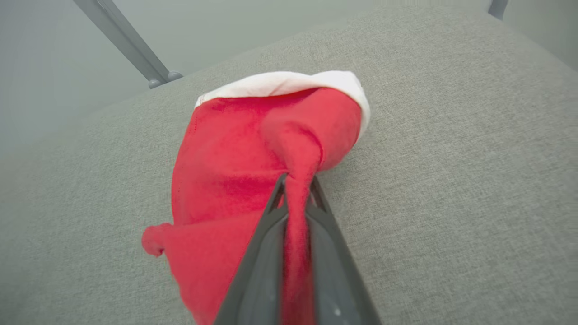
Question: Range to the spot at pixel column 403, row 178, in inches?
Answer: approx. 6.7 in

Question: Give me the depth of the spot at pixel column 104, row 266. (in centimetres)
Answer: approx. 19.4 cm

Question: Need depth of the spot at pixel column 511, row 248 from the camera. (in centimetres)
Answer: approx. 13.3 cm

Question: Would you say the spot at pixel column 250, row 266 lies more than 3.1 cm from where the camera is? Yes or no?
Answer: yes

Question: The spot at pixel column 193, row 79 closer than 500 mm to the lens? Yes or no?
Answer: yes

